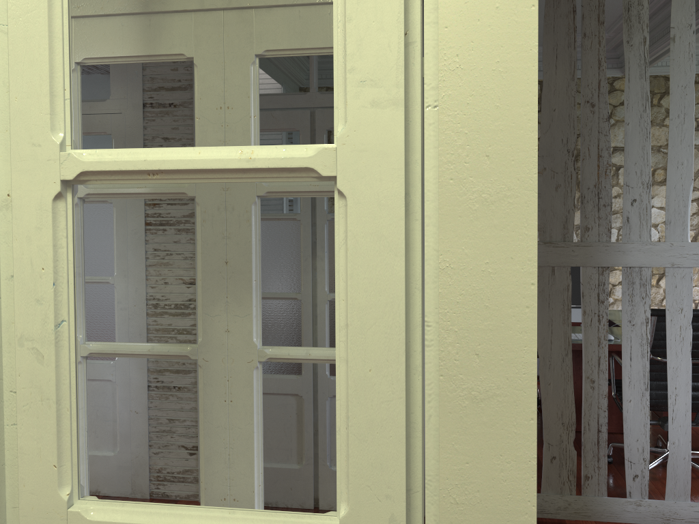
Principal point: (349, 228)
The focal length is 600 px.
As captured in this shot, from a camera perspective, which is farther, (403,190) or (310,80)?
(310,80)

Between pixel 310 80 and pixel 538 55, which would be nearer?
pixel 310 80

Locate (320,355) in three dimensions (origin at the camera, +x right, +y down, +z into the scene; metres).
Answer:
(-0.08, 0.33, 1.57)

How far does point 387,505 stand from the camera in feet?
2.25

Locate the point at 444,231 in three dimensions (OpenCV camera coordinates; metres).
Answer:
(0.10, 0.00, 0.63)

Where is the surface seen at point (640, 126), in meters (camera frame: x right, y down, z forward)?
(1.39, -0.49, 2.89)

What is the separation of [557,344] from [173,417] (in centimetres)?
204

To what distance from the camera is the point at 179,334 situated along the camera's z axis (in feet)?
10.6

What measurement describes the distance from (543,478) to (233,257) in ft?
7.31

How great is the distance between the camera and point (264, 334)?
317 centimetres

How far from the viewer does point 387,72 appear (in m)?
0.67

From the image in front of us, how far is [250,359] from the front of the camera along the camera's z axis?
1.60 m

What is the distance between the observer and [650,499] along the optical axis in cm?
293

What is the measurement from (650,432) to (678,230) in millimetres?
2000

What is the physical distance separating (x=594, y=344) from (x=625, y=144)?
0.98m

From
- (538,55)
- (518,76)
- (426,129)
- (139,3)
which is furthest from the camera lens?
(538,55)

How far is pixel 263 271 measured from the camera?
3.16m

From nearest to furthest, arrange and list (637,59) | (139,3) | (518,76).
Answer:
(518,76)
(139,3)
(637,59)

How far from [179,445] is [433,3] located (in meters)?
3.11

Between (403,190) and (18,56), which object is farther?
(18,56)

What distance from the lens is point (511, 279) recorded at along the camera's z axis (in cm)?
62

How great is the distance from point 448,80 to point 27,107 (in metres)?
0.50

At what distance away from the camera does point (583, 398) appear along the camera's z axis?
2.97m
